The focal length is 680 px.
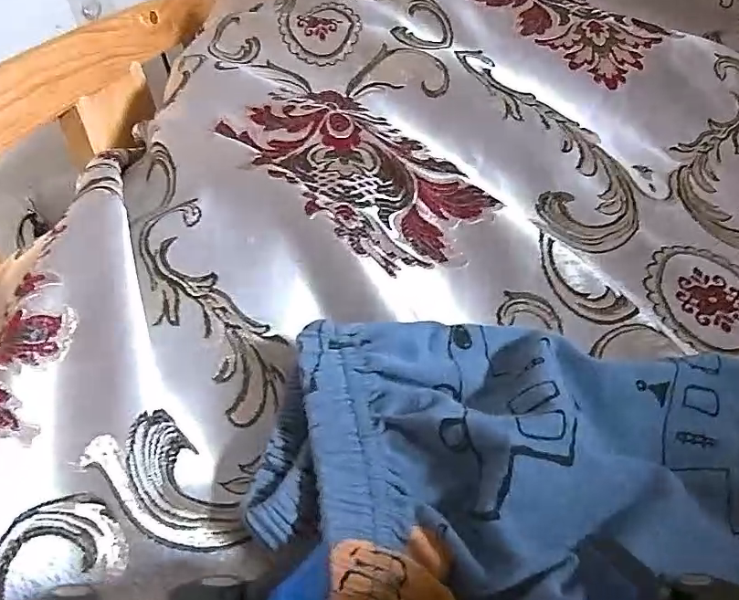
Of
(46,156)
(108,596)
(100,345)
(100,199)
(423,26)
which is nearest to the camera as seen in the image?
(108,596)

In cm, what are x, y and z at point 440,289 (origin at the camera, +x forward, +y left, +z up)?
(31.2, -3.3, 0.5)

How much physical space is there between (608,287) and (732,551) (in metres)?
0.151

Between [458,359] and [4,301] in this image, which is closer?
[458,359]

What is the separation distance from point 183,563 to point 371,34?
38.1 cm

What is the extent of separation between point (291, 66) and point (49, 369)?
31.9cm

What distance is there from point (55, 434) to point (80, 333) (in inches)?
1.68

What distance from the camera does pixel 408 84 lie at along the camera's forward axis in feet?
1.423

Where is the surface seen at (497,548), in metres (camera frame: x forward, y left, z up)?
(0.178, -0.035, -0.069)

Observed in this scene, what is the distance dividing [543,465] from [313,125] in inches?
9.81

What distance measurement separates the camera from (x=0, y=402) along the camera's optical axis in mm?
193

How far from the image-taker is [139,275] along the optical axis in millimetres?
289

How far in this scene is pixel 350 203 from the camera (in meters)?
0.331

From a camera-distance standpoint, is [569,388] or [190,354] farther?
[190,354]

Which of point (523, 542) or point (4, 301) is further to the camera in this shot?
point (4, 301)

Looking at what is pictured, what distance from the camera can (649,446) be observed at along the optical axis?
214mm

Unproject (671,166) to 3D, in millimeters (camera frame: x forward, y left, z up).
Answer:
(394, -188, 89)

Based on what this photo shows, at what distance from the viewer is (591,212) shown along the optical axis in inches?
14.44

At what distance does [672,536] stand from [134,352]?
0.624 ft

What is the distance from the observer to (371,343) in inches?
9.37

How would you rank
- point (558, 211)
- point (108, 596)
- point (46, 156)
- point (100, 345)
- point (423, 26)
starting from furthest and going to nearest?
point (46, 156) > point (423, 26) > point (558, 211) > point (100, 345) > point (108, 596)

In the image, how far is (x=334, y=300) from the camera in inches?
10.61

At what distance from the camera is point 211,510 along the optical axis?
199 mm
